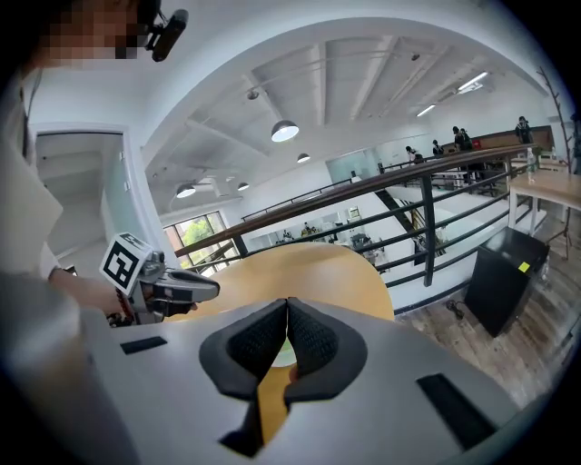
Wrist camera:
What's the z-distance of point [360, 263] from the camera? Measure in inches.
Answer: Approximately 17.0 in.
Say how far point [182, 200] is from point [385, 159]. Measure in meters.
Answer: approx 9.229 m
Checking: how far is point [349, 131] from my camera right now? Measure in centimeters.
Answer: Roughly 535.3 cm from the viewpoint.
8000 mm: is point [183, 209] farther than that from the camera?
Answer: no
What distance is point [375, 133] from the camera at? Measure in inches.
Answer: About 203.2 in.
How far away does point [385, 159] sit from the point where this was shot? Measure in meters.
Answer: 5.666 m from the camera.
